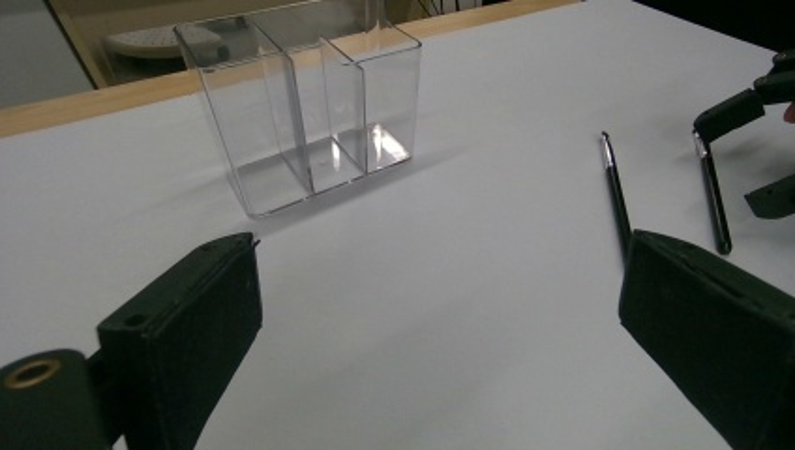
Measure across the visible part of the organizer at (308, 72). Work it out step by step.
True size ≈ 12.6 cm
Opposite edges: (215, 123), (420, 46)
Apparent size = √((420 - 215)² + (123 - 46)²) = 219 px
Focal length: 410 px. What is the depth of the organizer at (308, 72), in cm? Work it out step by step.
Distance from the camera = focal length · true size / apparent size = 410 · 12.6 / 219 = 23.6 cm
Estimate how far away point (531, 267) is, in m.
0.239
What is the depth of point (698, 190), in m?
0.292
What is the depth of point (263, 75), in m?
0.204
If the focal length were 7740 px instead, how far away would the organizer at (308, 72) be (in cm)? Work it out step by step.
Distance from the camera = focal length · true size / apparent size = 7740 · 12.6 / 219 = 445.3 cm
